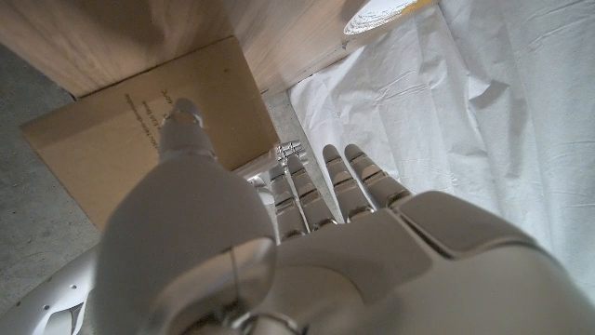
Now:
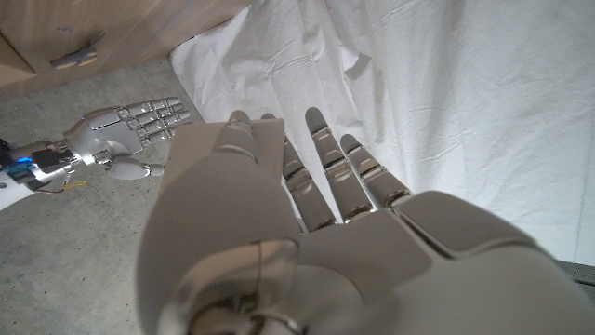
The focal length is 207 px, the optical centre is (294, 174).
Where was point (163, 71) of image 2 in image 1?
[282, 102]
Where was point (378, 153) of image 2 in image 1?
[509, 189]
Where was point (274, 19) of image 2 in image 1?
[390, 53]
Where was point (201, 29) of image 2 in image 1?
[319, 68]
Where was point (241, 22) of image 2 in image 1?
[355, 58]
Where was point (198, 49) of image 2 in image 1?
[313, 84]
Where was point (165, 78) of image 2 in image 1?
[283, 108]
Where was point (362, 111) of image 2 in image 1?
[489, 141]
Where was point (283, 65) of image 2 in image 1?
[393, 94]
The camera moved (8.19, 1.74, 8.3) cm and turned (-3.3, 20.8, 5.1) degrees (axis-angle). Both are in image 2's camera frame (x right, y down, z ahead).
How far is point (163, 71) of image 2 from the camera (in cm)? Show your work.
In image 1: (282, 102)
Lens distortion: small, but non-square pixels can throw off triangulation
Depth by eye ≈ 83.8 cm
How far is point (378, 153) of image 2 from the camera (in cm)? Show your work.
In image 1: (509, 189)
Lens distortion: small
Without the rotation = (509, 189) rotated by (3.3, -20.8, -5.1) degrees = (392, 163)
Disparity in x = 392 - 378 = 14 px
Pixels from centre = 392 - 294 = 98 px
Depth = (focal length · move right - pixels from centre · move ahead) / disparity = (207 · 8.19 - 98 · 8.3) / 14 = (1695.33 - 813.4) / 14 = 881.93 / 14 = 63.0 cm
